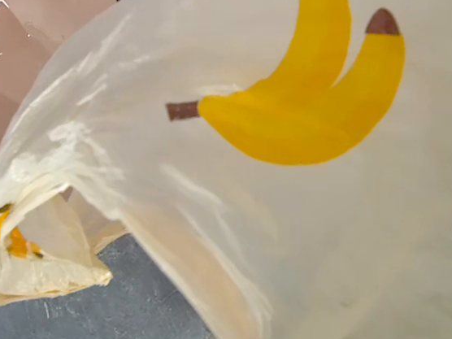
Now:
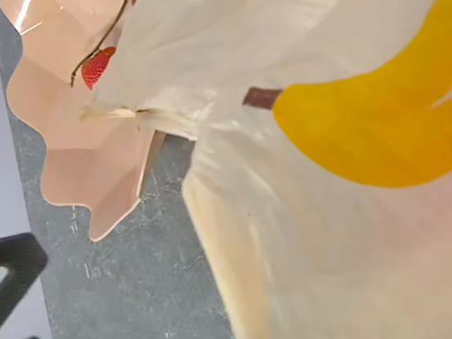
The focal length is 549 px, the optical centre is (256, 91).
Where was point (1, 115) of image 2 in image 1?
out of view
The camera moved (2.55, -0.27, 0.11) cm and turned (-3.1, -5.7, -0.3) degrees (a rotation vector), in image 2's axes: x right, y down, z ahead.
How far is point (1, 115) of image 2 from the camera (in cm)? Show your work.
Same point in image 1: out of view, so can't triangulate
Depth ≈ 78.8 cm
